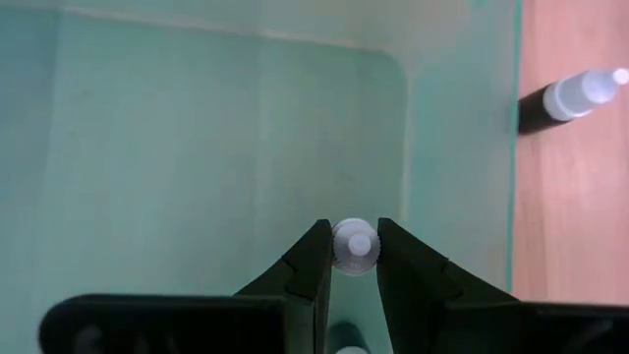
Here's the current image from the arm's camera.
Q: Give me the range from the camera to the point at <264, 228>.
A: 146 millimeters, roughly.
Q: How far into the scene is the white cap at <569, 96>, counting from the camera?
A: Somewhere near 129 millimeters.
Q: Where along the depth axis is the point at <366, 292>, counting from the camera?
A: About 147 millimeters from the camera.
Q: What is the depth value of the point at <563, 154>?
A: 165 millimeters.
Q: As seen in the photo, which lies farther from the camera: the point at <112, 41> or the point at <445, 265>?
A: I think the point at <112, 41>.
Q: the point at <114, 109> further than 60 millimeters from cam
A: yep
